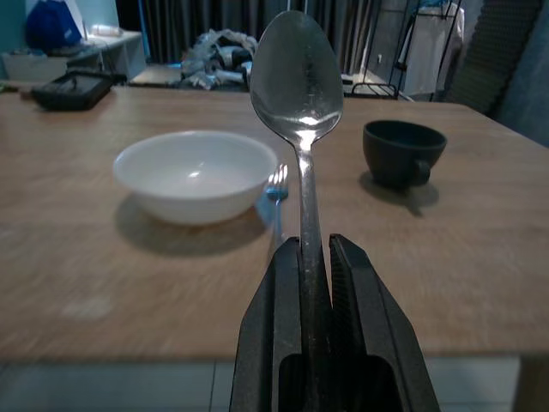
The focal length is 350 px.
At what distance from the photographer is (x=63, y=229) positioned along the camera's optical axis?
0.295 metres

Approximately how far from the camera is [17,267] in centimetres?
25.1

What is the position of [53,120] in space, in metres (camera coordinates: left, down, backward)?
(0.341, -0.123, -0.534)

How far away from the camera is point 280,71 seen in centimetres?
15.2

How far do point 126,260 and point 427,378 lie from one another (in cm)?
24.6

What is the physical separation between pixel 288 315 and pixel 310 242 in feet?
0.107

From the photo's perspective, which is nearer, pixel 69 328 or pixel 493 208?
pixel 69 328

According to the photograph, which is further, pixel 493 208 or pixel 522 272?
pixel 493 208

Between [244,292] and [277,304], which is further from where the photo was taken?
[244,292]

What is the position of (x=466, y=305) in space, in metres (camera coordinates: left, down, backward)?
(-0.136, 0.075, -0.245)

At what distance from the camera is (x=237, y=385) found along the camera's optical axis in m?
0.061

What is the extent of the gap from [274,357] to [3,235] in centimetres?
30.9

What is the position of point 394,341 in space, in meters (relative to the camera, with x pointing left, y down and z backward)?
(-0.023, 0.027, -0.067)

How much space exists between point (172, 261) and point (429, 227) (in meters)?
0.236

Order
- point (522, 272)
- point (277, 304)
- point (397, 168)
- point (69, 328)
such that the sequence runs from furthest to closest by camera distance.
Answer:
point (397, 168)
point (522, 272)
point (69, 328)
point (277, 304)

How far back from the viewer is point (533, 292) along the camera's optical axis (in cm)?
26.1

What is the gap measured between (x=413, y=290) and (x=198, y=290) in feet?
0.512

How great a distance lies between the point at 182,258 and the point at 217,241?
3.4cm

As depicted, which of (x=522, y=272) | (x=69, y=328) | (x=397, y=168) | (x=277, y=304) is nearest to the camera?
(x=277, y=304)

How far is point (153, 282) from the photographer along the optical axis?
0.246 meters

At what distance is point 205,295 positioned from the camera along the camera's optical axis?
0.239 m

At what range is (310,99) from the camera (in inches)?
5.80

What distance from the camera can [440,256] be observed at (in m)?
0.295
